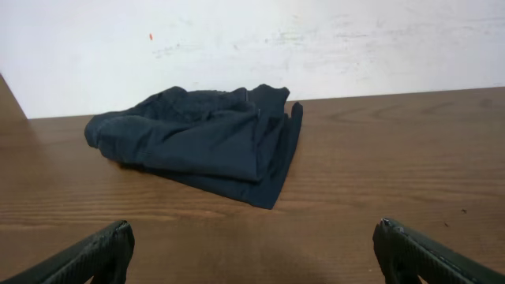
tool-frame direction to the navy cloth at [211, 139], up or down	down
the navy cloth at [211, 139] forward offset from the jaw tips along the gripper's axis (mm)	236
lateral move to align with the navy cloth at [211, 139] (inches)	left: 2.3
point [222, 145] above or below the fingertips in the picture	above
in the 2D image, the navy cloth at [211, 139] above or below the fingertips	above
